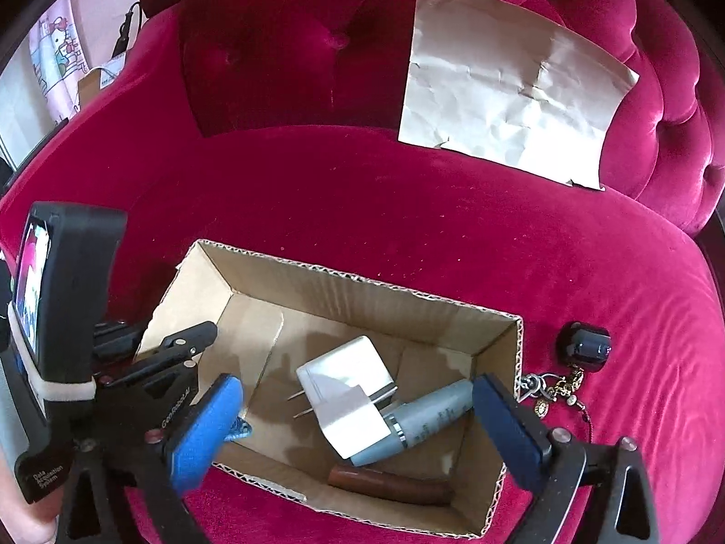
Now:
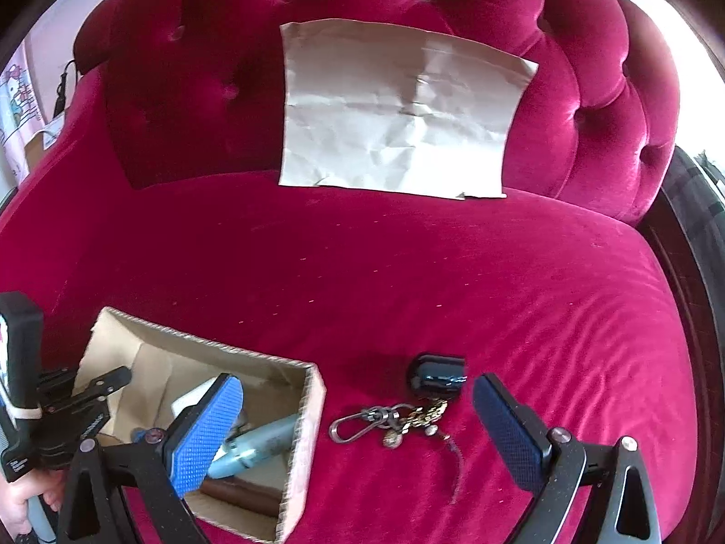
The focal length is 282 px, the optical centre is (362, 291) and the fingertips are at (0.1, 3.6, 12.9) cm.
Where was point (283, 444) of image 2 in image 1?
[454, 416]
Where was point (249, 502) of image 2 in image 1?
[405, 492]
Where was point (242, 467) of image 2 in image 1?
[402, 449]
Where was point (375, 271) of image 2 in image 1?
[514, 239]
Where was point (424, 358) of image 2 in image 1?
[577, 325]
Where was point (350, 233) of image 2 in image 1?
[483, 200]
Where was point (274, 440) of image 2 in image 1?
[445, 412]
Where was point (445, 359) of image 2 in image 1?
[596, 329]
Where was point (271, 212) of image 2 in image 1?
[392, 167]
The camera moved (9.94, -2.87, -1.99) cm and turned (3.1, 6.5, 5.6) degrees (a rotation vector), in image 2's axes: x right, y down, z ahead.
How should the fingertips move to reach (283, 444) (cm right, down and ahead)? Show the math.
Match in image 1: (454, 416)
Lens distortion: too large to triangulate
Depth ≈ 17.1 cm
Right of the camera ≈ -5.6 cm
Down from the camera ≈ 10.7 cm
Offset = (right, down, depth) - fingertips = (-5.6, 10.7, 17.1) - (0.1, 3.6, 12.9) = (-5.7, 7.1, 4.2) cm
Between the fingers? no
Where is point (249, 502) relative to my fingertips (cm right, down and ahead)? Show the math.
Match in image 1: (405, 492)
Lens distortion: too large to triangulate
Depth ≈ 14.7 cm
Right of the camera ≈ -8.1 cm
Down from the camera ≈ 15.1 cm
Offset = (right, down, depth) - fingertips = (-8.1, 15.1, 14.7) - (0.1, 3.6, 12.9) = (-8.2, 11.5, 1.8) cm
Between the fingers? no
